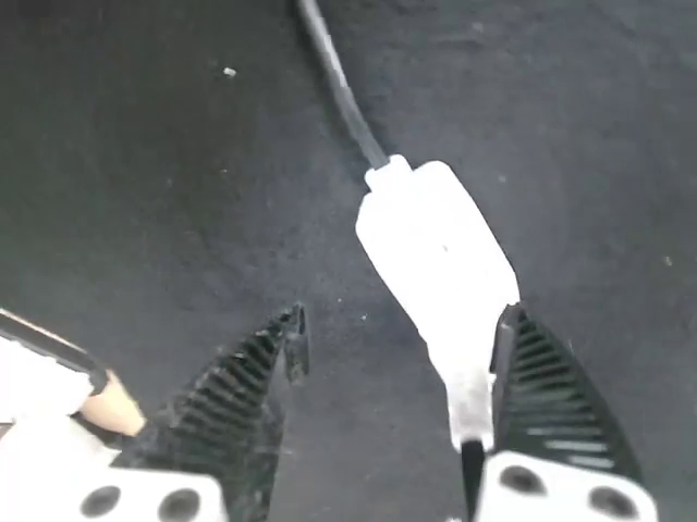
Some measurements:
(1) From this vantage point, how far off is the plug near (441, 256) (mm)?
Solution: 144 millimeters.
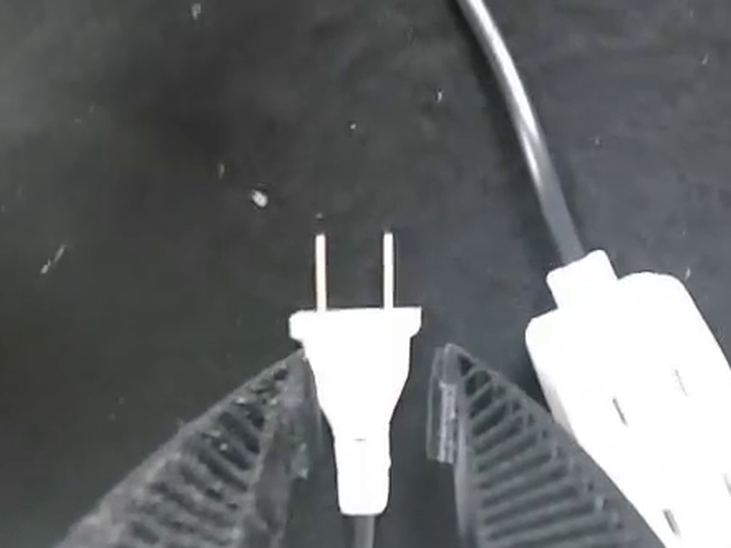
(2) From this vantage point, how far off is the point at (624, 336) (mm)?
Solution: 131 millimeters.
